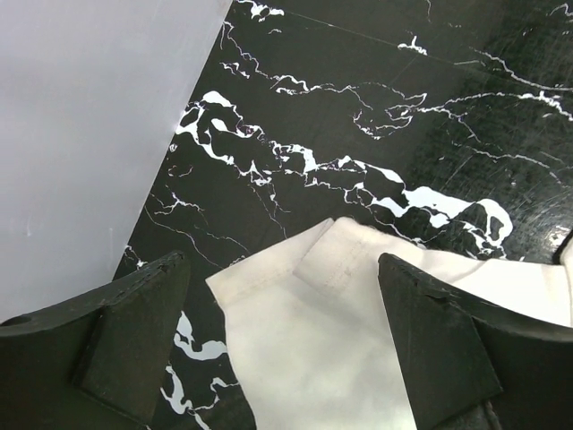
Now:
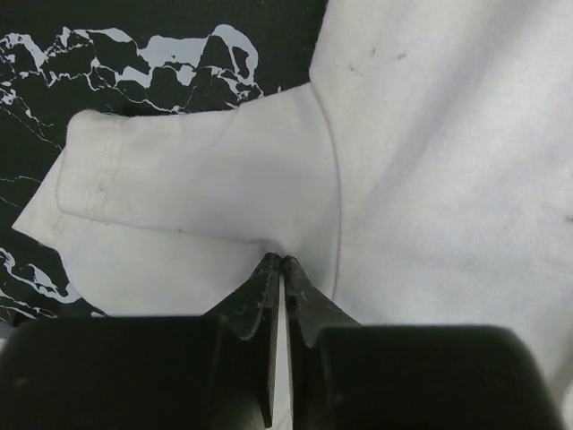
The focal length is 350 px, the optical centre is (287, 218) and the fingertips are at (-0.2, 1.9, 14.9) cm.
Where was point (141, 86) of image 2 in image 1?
[393, 214]
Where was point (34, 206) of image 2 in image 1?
[238, 269]
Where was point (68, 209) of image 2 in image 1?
[307, 276]
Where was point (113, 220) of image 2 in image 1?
[335, 306]
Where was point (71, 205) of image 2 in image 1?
[312, 274]
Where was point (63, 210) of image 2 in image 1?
[298, 276]
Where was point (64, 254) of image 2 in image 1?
[230, 319]
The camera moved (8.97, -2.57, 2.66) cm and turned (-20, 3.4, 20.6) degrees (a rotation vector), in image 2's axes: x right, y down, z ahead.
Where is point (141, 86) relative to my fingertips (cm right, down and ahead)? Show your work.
Match in image 1: (393, 214)
Lens distortion: small
Without the rotation = (393, 214) rotated by (20, -3.4, -20.6) degrees = (347, 52)
Parallax in x = 347 - 141 = 206 px
Pixels from centre = 347 - 287 = 60 px
Depth = (focal length * move right - pixels from centre * move ahead) / parallax = (350 * 8.97 - 60 * 2.66) / 206 = (3139.5 - 159.6) / 206 = 2979.9 / 206 = 14.5 cm
Right of the camera = (x - centre x) * depth / focal length = (141 - 287) * 14.5 / 350 = -6.0 cm
Down from the camera = (y - centre y) * depth / focal length = (86 - 218) * 14.5 / 350 = -5.5 cm
From the fingertips = (right, down, depth) - fingertips = (-6.0, -5.5, 14.5) - (-0.2, 1.9, 14.9) = (-5.8, -7.4, -0.4) cm
If I closed now, would that point be between the fingertips? no
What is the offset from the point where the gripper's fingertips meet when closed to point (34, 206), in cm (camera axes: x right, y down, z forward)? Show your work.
Match in image 1: (238, 269)
Lens distortion: small
Without the rotation = (238, 269) rotated by (20, -3.4, -20.6) degrees = (216, 166)
Parallax in x = 216 - 34 = 182 px
Pixels from centre = 216 - 287 = -71 px
Depth = (focal length * move right - pixels from centre * move ahead) / parallax = (350 * 8.97 - (-71) * 2.66) / 182 = (3139.5 - (-188.86)) / 182 = 3328.36 / 182 = 18.3 cm
Right of the camera: about -13.4 cm
Down from the camera: about -0.6 cm
From the fingertips = (right, down, depth) - fingertips = (-13.4, -0.6, 18.3) - (-0.2, 1.9, 14.9) = (-13.2, -2.5, 3.4) cm
If I closed now, would that point be between the fingertips? no
